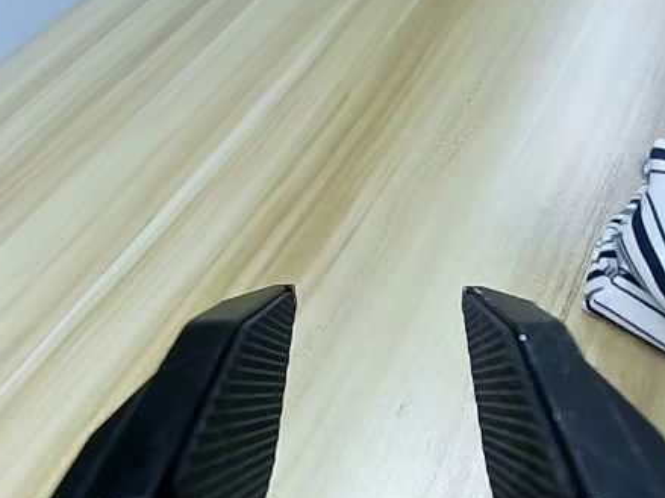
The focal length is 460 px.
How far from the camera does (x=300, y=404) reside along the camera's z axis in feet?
0.648

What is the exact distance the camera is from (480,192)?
0.229m

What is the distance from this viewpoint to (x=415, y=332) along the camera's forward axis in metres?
0.196

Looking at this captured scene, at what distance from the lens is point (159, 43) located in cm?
49.9

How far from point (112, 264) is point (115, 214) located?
0.048 meters

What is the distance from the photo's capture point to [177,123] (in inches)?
15.26

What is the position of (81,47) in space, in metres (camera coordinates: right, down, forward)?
(-0.281, -0.227, 0.577)

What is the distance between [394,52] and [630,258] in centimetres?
23.5

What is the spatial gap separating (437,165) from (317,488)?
0.172 metres

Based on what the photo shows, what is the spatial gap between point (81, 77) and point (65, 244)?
0.847 feet

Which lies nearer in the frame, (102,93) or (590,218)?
(590,218)

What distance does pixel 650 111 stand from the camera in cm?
21.7

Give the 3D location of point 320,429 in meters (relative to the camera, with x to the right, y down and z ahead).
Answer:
(-0.005, 0.074, 0.187)

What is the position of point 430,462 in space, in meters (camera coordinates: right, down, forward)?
(0.036, 0.079, 0.162)

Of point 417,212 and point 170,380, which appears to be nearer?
point 170,380

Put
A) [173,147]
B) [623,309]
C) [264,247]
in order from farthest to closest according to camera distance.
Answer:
[173,147] → [264,247] → [623,309]

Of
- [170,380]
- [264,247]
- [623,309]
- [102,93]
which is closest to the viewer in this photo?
[170,380]

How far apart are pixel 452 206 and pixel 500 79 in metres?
0.102

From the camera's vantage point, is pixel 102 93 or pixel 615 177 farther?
pixel 102 93

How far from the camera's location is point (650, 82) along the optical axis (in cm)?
22.8

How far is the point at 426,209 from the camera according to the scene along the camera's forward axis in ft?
0.776

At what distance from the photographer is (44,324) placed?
0.298 m

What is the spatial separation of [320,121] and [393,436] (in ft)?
0.713
